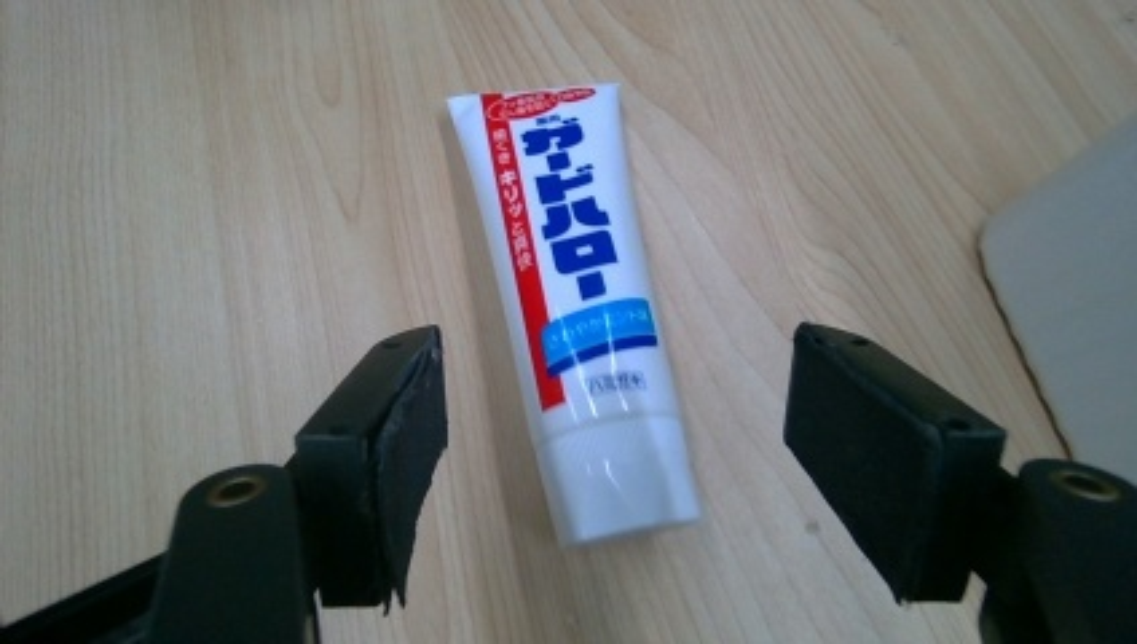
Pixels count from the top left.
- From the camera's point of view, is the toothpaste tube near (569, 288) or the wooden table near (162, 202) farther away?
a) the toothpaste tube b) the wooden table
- b
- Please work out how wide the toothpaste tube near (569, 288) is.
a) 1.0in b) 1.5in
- b
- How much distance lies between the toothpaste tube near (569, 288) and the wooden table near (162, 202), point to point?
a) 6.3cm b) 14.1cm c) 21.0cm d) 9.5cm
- b
